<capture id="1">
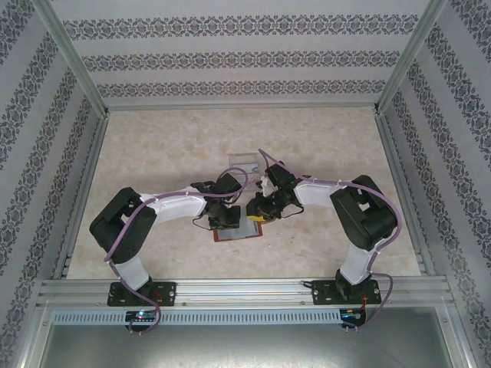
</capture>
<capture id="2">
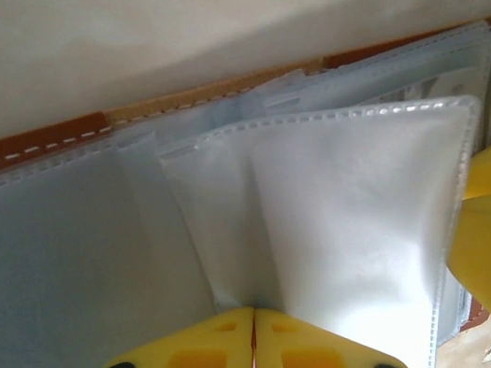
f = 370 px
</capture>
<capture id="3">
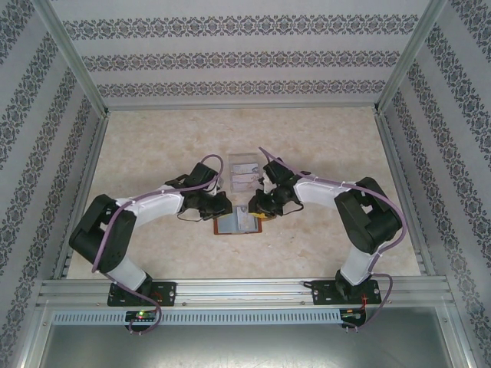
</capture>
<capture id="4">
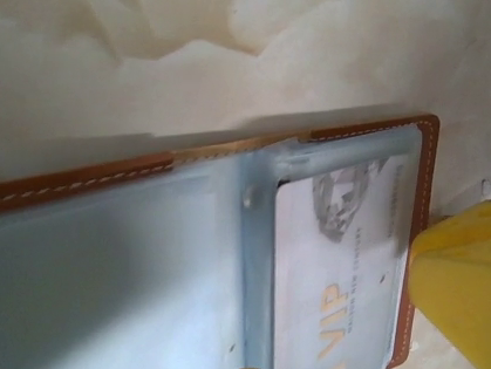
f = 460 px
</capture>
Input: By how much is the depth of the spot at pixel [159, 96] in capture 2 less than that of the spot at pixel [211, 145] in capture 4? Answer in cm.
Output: 4.6 centimeters
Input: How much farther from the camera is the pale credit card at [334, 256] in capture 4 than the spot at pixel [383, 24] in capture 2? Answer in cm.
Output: 5.5 centimeters
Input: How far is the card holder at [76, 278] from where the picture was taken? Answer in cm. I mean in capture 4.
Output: 10.1 centimeters
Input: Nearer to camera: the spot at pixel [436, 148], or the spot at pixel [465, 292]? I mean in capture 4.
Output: The spot at pixel [465, 292]
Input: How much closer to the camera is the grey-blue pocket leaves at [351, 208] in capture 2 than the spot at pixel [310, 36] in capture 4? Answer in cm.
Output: 4.5 centimeters
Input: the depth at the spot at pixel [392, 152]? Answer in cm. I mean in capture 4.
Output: 13.9 centimeters
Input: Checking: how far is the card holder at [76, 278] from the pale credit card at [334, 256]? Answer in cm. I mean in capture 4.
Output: 7.1 centimeters
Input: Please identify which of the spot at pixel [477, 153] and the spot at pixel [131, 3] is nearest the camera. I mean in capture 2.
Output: The spot at pixel [131, 3]
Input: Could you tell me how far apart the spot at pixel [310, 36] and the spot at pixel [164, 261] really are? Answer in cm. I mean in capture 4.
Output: 6.9 centimeters
